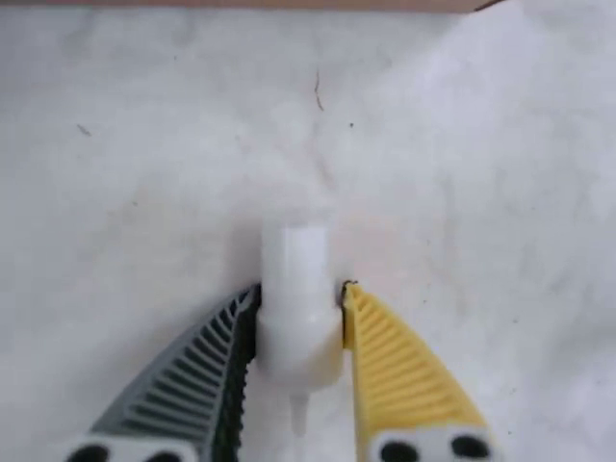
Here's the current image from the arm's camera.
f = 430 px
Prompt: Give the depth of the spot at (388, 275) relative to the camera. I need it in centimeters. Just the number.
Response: 13.1

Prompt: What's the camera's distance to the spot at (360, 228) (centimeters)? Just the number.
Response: 12.7

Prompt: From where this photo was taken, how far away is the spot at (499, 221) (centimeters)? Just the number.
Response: 13.7

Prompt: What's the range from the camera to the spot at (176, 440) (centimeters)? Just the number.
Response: 7.6

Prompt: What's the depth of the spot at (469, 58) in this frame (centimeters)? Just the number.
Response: 12.6

